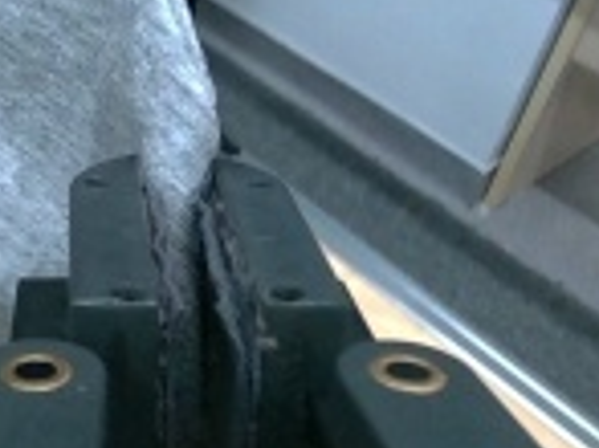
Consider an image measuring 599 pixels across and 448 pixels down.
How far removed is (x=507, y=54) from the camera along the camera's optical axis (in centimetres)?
152.8

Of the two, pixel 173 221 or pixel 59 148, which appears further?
pixel 59 148

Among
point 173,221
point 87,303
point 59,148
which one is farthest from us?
point 59,148

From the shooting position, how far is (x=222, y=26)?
1.89 meters

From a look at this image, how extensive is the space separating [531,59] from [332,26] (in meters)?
0.39

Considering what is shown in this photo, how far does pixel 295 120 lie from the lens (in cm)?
177.2

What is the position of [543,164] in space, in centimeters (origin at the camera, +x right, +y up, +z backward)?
(43.1, 11.1, -175.6)

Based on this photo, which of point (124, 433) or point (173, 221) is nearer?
point (124, 433)

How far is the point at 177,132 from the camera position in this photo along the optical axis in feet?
0.36

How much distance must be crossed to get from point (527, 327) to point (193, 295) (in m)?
1.44

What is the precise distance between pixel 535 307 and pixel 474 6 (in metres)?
0.49

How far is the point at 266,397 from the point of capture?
80 mm

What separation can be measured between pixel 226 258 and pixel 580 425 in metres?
1.36

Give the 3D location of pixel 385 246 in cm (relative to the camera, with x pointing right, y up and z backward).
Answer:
(13.3, -3.6, -155.2)

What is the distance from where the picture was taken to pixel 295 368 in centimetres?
8.0

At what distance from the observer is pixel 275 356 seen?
0.259 ft

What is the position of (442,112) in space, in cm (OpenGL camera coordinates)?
(24.1, 20.1, -165.7)

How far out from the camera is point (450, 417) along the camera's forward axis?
2.66 inches

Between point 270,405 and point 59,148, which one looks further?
point 59,148

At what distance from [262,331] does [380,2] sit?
5.295 feet

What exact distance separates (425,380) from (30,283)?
1.64 inches

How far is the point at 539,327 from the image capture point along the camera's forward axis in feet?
4.90

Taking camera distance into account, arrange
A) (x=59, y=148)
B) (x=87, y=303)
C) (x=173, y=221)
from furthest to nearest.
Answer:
(x=59, y=148) > (x=173, y=221) > (x=87, y=303)
